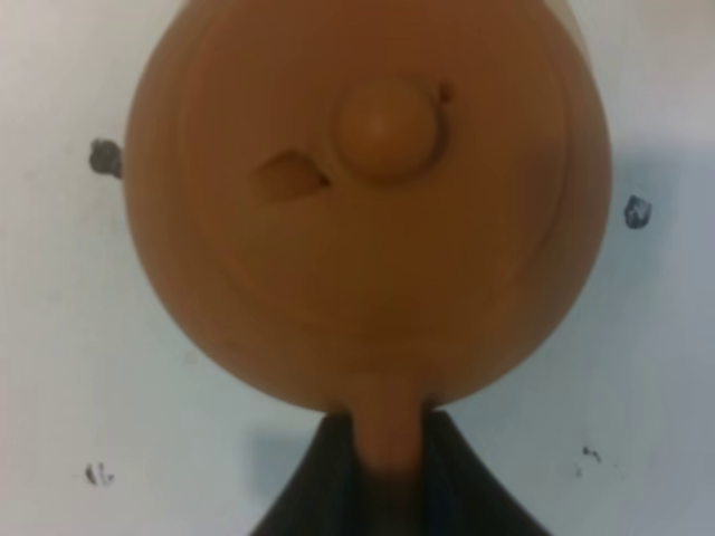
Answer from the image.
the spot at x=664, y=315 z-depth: 19.8 cm
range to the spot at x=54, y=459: 18.8 cm
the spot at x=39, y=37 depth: 16.1 cm
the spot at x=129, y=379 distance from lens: 18.5 cm
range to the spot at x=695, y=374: 20.4 cm
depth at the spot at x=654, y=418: 20.6 cm
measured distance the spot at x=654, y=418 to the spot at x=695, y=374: 1.8 cm
